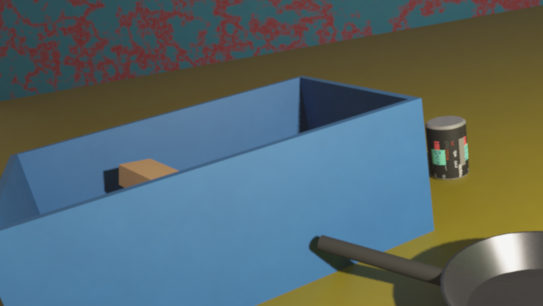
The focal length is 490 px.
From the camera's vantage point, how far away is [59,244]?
22.34 inches

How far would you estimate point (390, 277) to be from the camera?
27.23 inches

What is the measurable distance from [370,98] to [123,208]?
44.6cm

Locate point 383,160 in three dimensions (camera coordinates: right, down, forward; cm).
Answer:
(16.4, 1.1, 71.8)

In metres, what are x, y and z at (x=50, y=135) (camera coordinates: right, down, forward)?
(-0.964, -0.076, 2.128)

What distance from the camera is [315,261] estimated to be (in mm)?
711

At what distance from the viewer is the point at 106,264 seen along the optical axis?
0.594 meters

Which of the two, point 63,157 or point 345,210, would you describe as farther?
point 63,157

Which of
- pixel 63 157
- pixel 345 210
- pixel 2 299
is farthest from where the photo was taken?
pixel 63 157

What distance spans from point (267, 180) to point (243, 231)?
7.6cm

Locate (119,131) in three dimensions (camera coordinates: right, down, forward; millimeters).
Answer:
(-293, -42, 942)

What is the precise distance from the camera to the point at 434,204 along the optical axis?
870mm

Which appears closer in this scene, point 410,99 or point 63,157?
point 410,99

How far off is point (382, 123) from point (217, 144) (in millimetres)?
422

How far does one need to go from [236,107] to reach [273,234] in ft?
1.352

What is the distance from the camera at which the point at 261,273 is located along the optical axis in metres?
0.681

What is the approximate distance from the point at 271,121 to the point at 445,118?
1.163ft

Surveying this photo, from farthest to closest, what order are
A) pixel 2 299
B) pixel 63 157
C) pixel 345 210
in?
pixel 63 157 → pixel 345 210 → pixel 2 299

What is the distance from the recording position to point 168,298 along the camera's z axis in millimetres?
636

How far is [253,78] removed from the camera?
2.503 meters

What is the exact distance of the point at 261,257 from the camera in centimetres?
67.5

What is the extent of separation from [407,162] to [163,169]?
41.4cm
